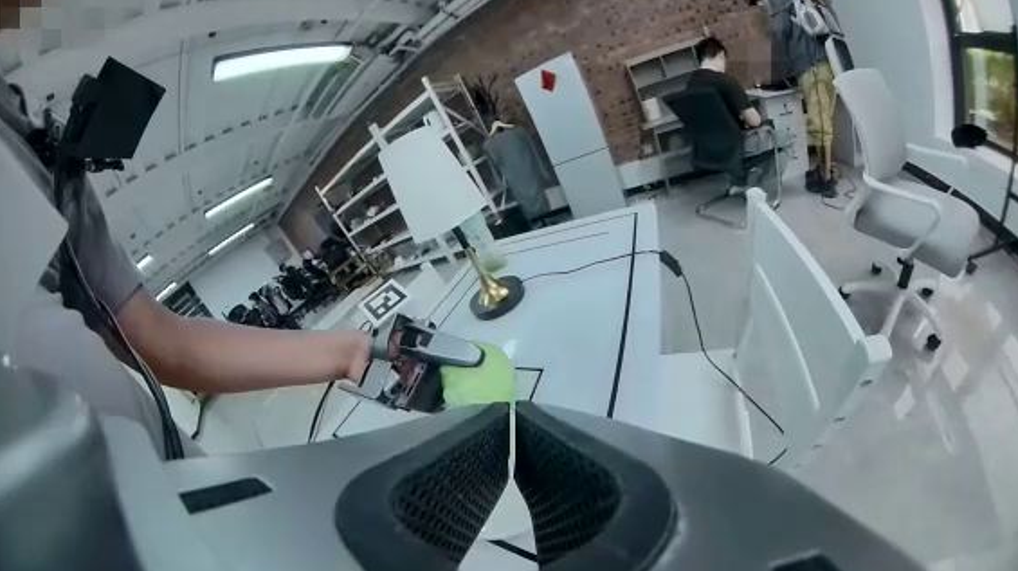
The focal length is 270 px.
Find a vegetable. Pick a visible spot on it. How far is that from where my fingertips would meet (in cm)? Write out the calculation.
Where the fingertips would meet: pixel (491, 402), depth ≈ 10.7 cm
Vegetable: pixel (478, 377), depth ≈ 29.3 cm
Ahead = object depth - fingertip depth = 29.3 - 10.7 = 18.6 cm
Right of the fingertips ≈ -2.6 cm
Down from the fingertips ≈ 6.2 cm
Distance = √(ahead² + right² + down²) = √(18.6² + (-2.6)² + 6.2²) = 19.8 cm
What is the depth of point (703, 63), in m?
1.274
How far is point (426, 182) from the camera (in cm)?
43.3
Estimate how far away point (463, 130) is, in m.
2.933
